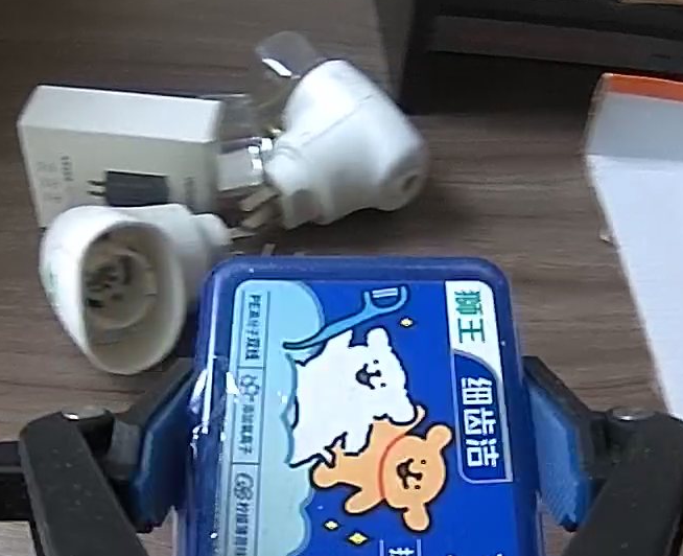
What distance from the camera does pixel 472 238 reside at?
0.334m

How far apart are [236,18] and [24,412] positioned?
272 mm

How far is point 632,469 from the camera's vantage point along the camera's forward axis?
0.289 feet

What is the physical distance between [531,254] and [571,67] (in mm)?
161

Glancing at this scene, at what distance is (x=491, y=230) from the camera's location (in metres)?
0.339

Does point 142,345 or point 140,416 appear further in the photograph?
point 142,345

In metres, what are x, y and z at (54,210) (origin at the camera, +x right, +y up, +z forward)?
(-0.117, 0.026, 0.303)

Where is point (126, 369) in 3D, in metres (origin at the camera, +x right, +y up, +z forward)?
(-0.072, -0.032, 0.256)

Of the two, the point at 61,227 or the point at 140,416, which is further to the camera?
the point at 61,227

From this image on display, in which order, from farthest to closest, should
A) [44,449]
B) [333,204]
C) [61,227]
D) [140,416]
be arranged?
[333,204], [61,227], [140,416], [44,449]

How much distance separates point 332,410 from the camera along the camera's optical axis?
124 mm

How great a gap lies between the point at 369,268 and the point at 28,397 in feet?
0.571

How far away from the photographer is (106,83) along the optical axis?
0.384m

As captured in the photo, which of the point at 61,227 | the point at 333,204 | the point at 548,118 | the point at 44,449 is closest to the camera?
the point at 44,449

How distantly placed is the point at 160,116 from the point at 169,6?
192 millimetres

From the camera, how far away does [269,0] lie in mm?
454

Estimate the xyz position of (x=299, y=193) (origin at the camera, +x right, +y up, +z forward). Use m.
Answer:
(-0.016, 0.033, 0.302)

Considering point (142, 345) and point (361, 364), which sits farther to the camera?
point (142, 345)

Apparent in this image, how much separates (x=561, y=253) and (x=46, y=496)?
0.285 metres

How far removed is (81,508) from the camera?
0.264 ft

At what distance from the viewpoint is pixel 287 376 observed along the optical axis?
0.127 meters

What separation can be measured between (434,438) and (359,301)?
0.028m

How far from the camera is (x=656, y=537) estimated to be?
73mm
